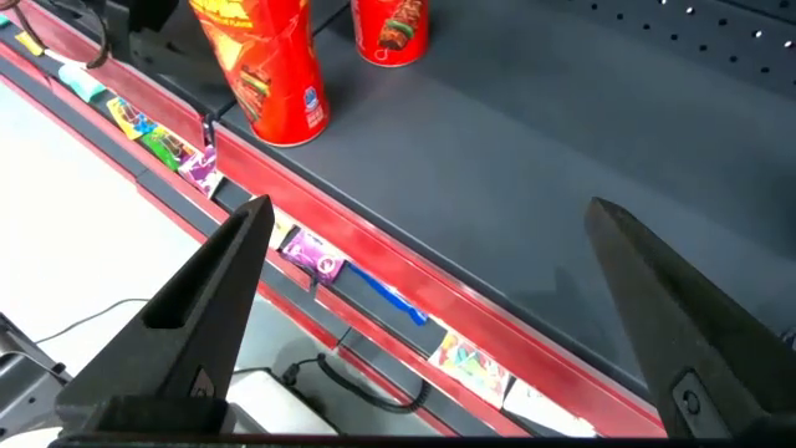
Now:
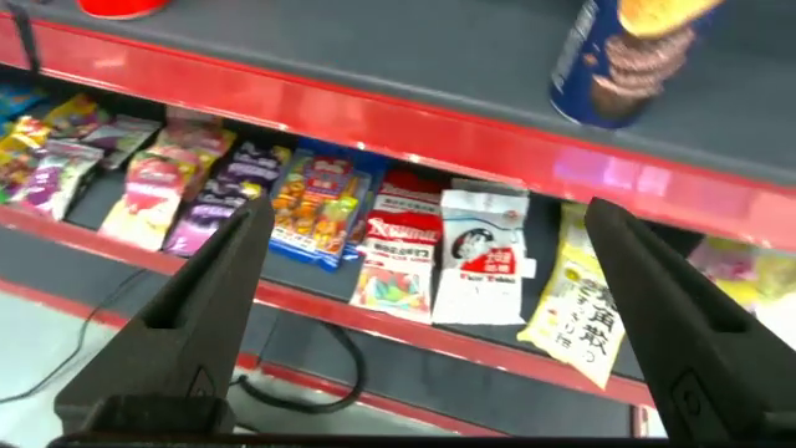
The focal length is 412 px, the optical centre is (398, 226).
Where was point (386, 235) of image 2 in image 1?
hidden
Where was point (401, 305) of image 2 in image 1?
[476, 379]
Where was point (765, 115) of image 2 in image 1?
out of view
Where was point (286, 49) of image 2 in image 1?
[421, 225]
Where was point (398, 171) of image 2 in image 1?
hidden
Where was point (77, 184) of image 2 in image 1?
hidden
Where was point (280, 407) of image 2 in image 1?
[346, 389]
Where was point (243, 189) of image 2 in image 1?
hidden
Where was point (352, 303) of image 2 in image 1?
[431, 360]
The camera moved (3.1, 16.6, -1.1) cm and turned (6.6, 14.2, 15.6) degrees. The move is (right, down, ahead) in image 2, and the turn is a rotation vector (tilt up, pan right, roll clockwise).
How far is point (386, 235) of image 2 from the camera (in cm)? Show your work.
In image 1: hidden, so can't triangulate
Estimated depth ~ 66.0 cm
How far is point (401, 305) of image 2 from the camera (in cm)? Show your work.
In image 1: (476, 379)
Lens distortion: small
Without the rotation = (476, 379) rotated by (-6.6, -14.2, -15.6) degrees = (421, 416)
Disparity in y = 416 - 305 = 111 px
Pixels from centre = 416 - 226 = 190 px
Depth = (focal length * move down - pixels from centre * move ahead) / disparity = (412 * 16.6 - 190 * (-1.1)) / 111 = (6839.2 - (-209)) / 111 = 7048.2 / 111 = 63.5 cm
